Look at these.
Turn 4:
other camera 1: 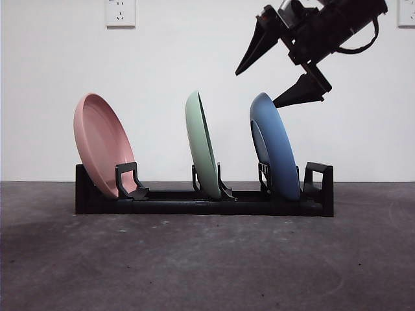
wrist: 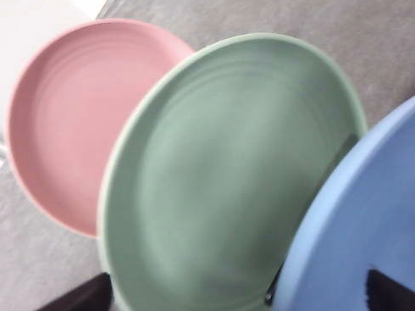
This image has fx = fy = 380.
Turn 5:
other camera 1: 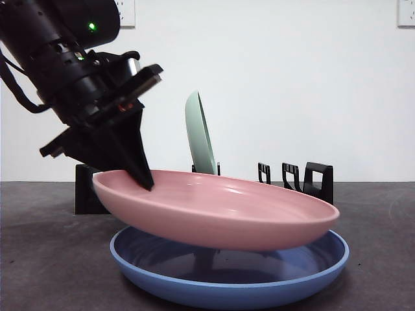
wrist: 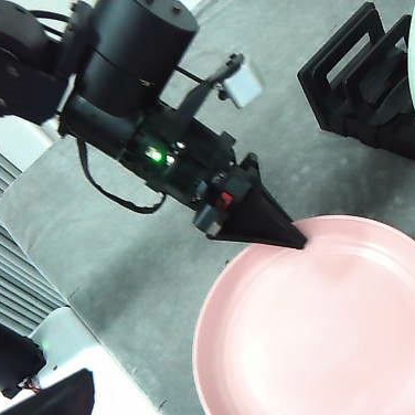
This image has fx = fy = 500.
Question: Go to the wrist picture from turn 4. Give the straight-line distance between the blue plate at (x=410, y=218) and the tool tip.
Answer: 3.5 inches.

